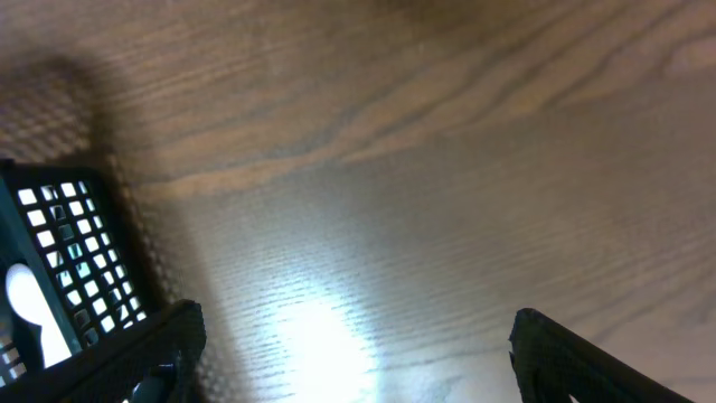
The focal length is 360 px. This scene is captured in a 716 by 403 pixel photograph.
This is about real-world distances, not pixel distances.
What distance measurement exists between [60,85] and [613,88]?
1.249ft

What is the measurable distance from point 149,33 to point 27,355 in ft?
0.85

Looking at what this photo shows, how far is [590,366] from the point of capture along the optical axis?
0.212ft

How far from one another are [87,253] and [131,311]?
0.05 metres

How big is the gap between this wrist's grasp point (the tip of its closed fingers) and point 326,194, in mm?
170

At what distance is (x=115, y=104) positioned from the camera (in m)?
0.26

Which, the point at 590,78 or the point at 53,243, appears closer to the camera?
the point at 53,243

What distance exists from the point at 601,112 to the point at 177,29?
0.29 meters

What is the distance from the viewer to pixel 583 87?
0.788 ft

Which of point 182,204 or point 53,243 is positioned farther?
point 182,204

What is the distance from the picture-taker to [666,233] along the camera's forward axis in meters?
0.25

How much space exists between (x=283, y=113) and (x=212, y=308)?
0.516ft

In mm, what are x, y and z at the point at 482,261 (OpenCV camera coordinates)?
(93, 44, 262)

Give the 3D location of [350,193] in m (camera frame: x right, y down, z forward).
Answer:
(-0.003, -0.005, 0.258)

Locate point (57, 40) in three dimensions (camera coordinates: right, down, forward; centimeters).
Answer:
(-20.6, -11.0, 24.9)

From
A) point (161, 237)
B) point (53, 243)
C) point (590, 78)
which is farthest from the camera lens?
point (161, 237)

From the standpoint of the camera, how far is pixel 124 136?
0.847ft

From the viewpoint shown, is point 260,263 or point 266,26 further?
point 260,263

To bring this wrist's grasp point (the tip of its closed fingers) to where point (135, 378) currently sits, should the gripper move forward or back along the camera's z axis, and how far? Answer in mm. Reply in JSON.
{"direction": "back", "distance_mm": 27}

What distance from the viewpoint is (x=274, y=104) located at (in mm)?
250

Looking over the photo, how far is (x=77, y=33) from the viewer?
0.25 m

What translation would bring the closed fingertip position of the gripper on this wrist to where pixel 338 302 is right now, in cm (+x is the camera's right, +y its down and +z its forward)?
(-1.2, 4.2, 17.8)

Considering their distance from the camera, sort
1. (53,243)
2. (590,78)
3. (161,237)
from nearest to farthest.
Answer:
(53,243) < (590,78) < (161,237)

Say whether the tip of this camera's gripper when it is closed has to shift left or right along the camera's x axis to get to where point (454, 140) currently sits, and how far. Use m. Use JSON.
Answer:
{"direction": "right", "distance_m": 0.069}

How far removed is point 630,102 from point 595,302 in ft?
0.47

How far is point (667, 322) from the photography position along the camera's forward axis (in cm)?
26.4

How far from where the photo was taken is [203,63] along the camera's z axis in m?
0.25
